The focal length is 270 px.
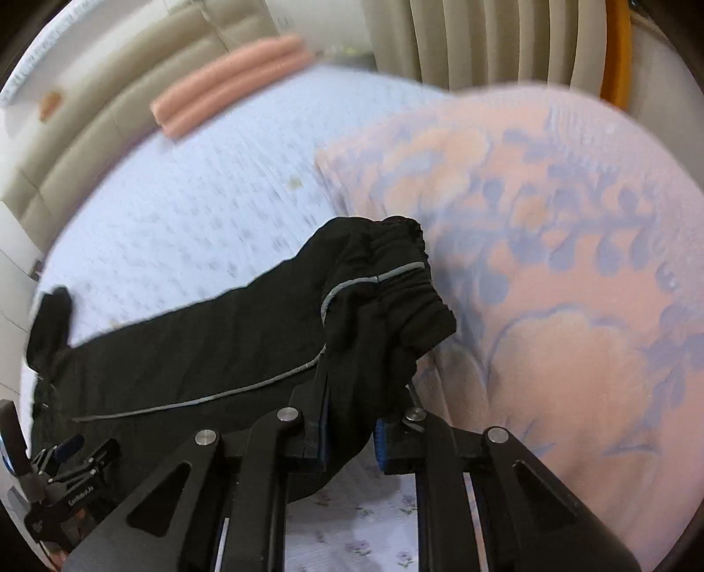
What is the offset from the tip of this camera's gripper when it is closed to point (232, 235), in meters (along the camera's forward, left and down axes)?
(0.222, 0.169, -0.124)

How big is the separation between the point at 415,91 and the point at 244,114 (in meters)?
0.49

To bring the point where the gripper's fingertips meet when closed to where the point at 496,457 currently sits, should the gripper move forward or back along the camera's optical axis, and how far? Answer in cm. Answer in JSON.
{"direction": "back", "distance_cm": 7.6}

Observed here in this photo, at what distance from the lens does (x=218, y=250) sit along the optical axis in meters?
0.34

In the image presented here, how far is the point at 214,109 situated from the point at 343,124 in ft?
2.03

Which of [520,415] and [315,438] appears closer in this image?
[315,438]

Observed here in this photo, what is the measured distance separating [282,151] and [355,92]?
301 mm

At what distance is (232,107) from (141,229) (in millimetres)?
589

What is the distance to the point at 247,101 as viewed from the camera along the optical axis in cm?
69.7

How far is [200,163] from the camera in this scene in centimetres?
51.5

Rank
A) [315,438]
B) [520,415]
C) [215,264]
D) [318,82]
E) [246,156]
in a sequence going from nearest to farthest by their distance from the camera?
[315,438] → [520,415] → [215,264] → [246,156] → [318,82]

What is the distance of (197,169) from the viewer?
500 millimetres

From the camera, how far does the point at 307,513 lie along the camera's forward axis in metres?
0.17

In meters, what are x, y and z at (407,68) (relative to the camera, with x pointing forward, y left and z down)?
(1.049, -0.302, -1.229)

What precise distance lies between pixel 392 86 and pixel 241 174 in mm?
455

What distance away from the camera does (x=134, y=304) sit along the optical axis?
0.33 m

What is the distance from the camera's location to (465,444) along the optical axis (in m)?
0.06

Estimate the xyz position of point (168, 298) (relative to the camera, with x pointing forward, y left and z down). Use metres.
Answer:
(0.320, 0.259, 0.003)

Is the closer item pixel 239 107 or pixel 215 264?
pixel 215 264

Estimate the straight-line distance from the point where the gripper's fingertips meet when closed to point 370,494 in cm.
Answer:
13.3

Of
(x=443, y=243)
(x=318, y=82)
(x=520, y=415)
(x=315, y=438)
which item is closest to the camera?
(x=315, y=438)

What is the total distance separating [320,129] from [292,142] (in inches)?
2.51

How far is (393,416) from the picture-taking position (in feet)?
0.25

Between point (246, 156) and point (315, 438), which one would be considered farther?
point (246, 156)

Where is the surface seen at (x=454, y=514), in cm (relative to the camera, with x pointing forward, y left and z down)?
(3.8, -2.1, 4.4)

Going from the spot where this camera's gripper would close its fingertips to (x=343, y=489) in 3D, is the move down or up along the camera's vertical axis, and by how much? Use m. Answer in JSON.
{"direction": "down", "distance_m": 0.123}

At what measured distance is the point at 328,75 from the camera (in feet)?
2.23
